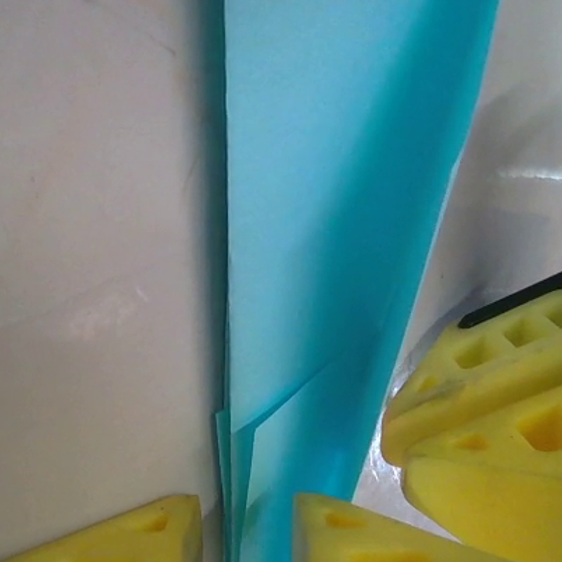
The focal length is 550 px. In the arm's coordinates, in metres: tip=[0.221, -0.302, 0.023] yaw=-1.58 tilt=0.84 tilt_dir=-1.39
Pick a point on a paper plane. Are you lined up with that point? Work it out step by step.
Paper plane: at (334, 192)
Where the gripper would land, going straight down: (221, 506)
Offset right in the image ≈ 0.031 m
Offset up in the image ≈ 0.052 m
Image right, in the arm's axes = (cos(yaw), sin(yaw)) = (cos(-1.58), sin(-1.58)) = (-0.009, -1.000)
Image up, in the arm's axes = (-sin(yaw), cos(yaw)) = (1.000, -0.009)
Move = offset right · image right + offset up · image up = 0.031 · (-0.009, -1.000) + 0.052 · (1.000, -0.009) = (0.052, -0.031) m
New position = tip + move = (0.221, -0.302) + (0.052, -0.031) = (0.273, -0.333) m
Distance to move = √(0.052² + (-0.031)²) = 0.061 m
Lined up (within 0.02 m)? 0.061 ≥ 0.02, so no
